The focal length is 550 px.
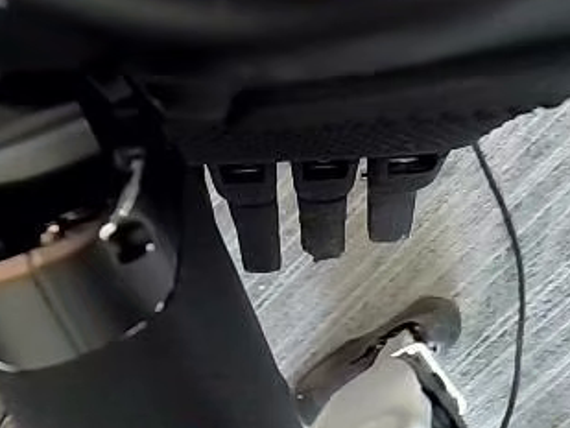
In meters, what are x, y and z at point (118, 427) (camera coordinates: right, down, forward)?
(-0.020, 0.026, 0.064)

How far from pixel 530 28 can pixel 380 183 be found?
75mm

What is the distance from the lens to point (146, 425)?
65 millimetres

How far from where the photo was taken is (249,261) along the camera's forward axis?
0.169 m

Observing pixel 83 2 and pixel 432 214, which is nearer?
pixel 83 2

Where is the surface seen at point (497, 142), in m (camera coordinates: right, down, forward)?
(0.208, -0.067, 0.583)

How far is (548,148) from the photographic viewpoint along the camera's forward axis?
578 mm

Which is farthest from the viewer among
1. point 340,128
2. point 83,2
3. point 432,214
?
point 432,214

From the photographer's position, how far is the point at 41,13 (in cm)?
4.9

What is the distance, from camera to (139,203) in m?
0.061

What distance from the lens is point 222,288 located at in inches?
2.83

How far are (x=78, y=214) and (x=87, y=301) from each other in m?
0.011

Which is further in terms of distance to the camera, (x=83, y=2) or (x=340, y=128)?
(x=340, y=128)

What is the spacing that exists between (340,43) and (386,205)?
9.0cm

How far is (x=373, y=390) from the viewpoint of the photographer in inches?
14.45

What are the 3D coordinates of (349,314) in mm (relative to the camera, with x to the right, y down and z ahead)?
(67, 106, 581)

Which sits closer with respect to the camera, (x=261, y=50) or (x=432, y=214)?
(x=261, y=50)

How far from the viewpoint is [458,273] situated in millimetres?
575

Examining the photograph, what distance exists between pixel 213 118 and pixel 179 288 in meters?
0.020

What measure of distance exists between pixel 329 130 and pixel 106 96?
26 mm

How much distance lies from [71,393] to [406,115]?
5.1 centimetres

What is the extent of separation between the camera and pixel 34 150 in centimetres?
6.2

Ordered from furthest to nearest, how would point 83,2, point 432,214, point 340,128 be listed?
1. point 432,214
2. point 340,128
3. point 83,2
